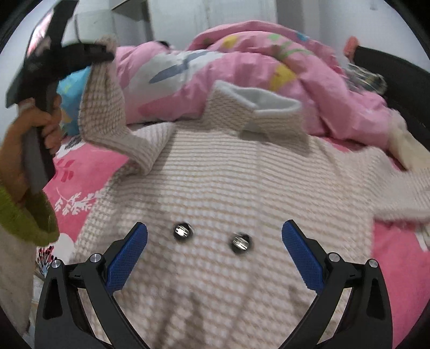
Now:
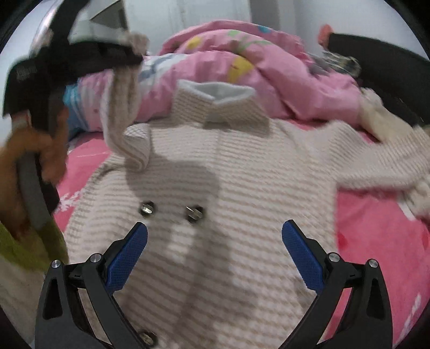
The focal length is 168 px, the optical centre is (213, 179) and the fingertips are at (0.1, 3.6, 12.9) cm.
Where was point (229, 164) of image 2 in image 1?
[270, 184]
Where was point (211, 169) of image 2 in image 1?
[252, 188]
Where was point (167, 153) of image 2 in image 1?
[200, 162]
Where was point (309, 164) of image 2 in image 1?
[350, 192]
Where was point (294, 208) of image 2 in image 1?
[336, 240]
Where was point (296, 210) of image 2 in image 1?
[338, 241]
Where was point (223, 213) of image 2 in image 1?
[269, 242]
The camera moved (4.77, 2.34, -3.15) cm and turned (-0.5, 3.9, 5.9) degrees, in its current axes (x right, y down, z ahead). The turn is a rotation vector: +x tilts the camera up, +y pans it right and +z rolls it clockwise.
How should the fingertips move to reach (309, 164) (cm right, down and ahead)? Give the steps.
Match in image 1: (350, 192)
Lens distortion: too large to triangulate
Estimated depth: about 25.5 cm
Right of the camera: about 16.7 cm
Down from the camera: about -2.6 cm
Offset = (right, down, depth) - fingertips = (16.7, -2.6, 25.5) - (0.1, 3.6, 12.9) = (16.6, -6.2, 12.6) cm
Would closing now pinch that exact spot? no
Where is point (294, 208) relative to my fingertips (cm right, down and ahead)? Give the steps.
Match in image 1: (336, 240)
Lens distortion: too large to triangulate
Estimated depth: about 20.9 cm
Right of the camera: about 11.2 cm
Down from the camera: about 4.1 cm
Offset = (right, down, depth) - fingertips = (11.2, 4.1, 20.9) - (0.1, 3.6, 12.9) = (11.1, 0.5, 8.0) cm
Would closing now pinch that exact spot? no
